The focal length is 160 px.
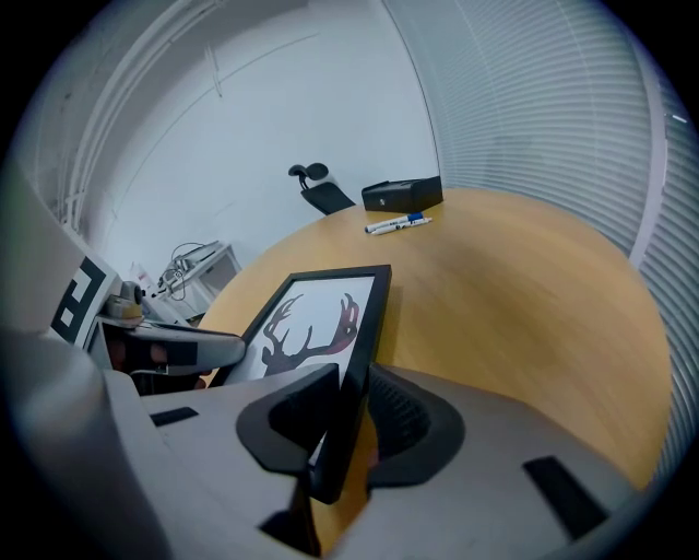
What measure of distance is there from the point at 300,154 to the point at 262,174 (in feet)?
1.261

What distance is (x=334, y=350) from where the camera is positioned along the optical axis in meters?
0.124

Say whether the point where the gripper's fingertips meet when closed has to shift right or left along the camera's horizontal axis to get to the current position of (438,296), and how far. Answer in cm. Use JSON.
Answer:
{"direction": "right", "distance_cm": 10.8}

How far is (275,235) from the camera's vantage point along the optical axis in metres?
1.534

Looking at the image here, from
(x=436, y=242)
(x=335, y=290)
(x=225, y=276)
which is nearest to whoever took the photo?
(x=335, y=290)

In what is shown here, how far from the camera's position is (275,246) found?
0.634 m

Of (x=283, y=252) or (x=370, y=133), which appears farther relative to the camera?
(x=370, y=133)

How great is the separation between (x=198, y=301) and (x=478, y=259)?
2.660m

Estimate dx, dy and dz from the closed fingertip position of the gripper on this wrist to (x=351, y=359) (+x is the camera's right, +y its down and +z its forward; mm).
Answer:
(7, 4, 8)

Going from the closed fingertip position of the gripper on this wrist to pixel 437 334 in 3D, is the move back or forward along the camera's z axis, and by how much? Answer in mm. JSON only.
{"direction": "forward", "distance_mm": 37}

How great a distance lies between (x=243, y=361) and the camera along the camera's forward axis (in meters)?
0.138

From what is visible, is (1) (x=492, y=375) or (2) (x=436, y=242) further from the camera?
(2) (x=436, y=242)

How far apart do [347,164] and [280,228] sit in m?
0.851

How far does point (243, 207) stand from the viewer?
1.347 m

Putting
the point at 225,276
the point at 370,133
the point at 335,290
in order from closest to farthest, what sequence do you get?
the point at 335,290
the point at 370,133
the point at 225,276

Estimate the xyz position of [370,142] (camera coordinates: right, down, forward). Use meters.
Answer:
(0.152, -1.083, 1.065)

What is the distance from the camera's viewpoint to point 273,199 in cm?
133.5

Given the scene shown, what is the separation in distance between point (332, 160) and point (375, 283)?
4.659 ft

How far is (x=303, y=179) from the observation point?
104.3cm

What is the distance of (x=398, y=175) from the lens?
119.1 centimetres

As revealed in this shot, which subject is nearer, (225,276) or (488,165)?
(488,165)

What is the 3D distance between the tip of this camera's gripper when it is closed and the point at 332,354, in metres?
0.018

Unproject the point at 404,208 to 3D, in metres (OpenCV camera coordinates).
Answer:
(0.158, -0.215, 0.452)

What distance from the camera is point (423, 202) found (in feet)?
1.413

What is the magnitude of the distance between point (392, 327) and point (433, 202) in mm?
457

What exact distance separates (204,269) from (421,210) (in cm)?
175.1

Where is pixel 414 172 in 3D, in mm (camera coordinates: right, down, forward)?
(513, -885, 1152)
